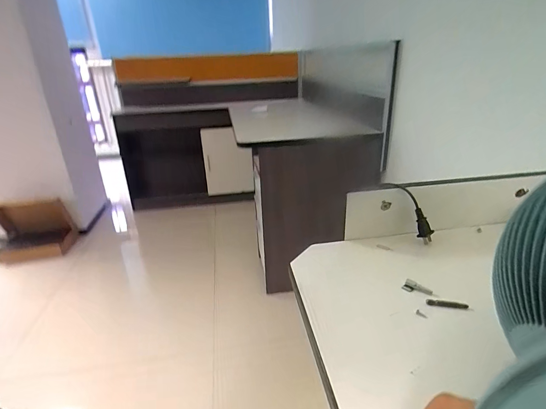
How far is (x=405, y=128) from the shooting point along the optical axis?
4.865 feet

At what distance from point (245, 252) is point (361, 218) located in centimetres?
137.1

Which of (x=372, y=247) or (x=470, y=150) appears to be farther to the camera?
(x=470, y=150)

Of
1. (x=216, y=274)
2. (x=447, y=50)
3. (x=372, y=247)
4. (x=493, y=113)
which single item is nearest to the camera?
(x=372, y=247)

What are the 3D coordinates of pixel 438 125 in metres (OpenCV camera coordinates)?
(0.742, -0.355, 1.464)

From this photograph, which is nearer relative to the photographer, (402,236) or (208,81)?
(402,236)

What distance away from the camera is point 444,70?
4.125ft

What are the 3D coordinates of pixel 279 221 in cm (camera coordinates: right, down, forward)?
(3.4, 8.6, 165.9)

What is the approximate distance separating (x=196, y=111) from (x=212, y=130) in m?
0.170

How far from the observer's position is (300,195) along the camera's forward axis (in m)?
1.556

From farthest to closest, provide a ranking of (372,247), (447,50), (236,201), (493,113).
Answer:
(236,201) → (493,113) → (447,50) → (372,247)

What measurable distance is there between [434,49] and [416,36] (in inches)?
4.04

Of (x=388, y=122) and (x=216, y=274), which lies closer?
(x=388, y=122)

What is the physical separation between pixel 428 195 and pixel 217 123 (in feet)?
5.750

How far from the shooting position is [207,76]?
74.33 inches

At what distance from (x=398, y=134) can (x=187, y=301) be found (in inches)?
71.09

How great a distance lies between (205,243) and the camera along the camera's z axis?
207.8cm

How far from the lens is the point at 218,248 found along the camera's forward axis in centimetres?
196.8

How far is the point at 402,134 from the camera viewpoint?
1.449 m

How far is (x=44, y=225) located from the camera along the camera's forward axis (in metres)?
1.808

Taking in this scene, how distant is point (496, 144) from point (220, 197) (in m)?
1.620

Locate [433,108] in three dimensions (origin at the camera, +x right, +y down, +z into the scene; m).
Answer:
(0.695, -0.414, 1.406)

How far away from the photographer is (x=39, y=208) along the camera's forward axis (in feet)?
5.744
